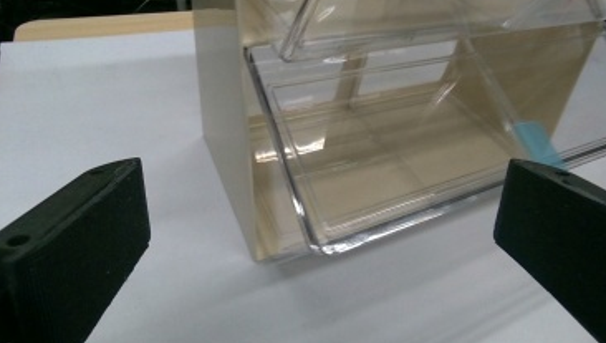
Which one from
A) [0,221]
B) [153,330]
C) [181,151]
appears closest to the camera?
[153,330]

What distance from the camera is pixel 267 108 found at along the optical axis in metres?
0.16

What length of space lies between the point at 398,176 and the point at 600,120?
14.6cm

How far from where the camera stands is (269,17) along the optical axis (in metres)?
0.15

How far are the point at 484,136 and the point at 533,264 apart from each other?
0.902ft

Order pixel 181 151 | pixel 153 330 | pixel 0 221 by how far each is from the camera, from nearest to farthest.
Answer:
pixel 153 330 < pixel 0 221 < pixel 181 151

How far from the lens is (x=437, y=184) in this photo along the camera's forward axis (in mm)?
277

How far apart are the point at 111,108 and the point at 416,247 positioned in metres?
0.27

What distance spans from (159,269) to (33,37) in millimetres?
349

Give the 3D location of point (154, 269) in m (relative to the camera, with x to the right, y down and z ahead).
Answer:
(-0.088, 0.058, 0.211)

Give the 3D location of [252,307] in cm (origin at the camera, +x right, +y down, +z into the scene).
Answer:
(-2.9, 7.7, 20.4)

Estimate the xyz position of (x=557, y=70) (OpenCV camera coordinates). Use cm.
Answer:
(19.8, -7.9, 28.0)

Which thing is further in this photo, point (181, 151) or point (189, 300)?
point (181, 151)

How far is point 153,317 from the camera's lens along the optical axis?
7.59 inches

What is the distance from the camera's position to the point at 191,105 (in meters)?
0.32

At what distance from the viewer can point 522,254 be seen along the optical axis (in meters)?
0.09

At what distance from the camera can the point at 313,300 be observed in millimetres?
210

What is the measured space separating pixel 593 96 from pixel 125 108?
1.200ft

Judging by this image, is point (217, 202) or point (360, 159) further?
point (360, 159)

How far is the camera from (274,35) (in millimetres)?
149

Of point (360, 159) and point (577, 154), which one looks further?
point (360, 159)

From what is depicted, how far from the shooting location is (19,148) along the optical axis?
259 millimetres
